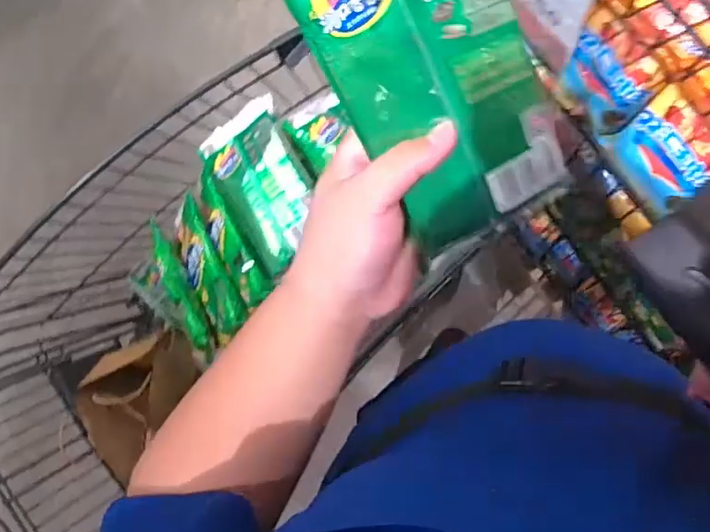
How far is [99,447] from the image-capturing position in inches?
29.08

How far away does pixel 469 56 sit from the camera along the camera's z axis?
0.27 m

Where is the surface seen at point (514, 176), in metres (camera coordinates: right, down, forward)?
(0.085, -0.051, 0.303)

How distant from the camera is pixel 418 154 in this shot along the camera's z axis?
0.27 meters

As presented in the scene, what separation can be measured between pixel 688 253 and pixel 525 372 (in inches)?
5.32

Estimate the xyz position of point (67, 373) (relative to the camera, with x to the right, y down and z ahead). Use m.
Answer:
(-0.447, 0.133, 0.781)

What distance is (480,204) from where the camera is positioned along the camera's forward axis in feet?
1.01

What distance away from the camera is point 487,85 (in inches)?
10.84

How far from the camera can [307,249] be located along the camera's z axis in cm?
29.6

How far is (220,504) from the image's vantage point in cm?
26.0

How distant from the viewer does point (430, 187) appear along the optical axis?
299 millimetres

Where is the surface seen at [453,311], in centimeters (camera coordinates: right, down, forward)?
(23.5, 10.8, 134.2)

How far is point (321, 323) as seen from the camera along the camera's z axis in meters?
0.30
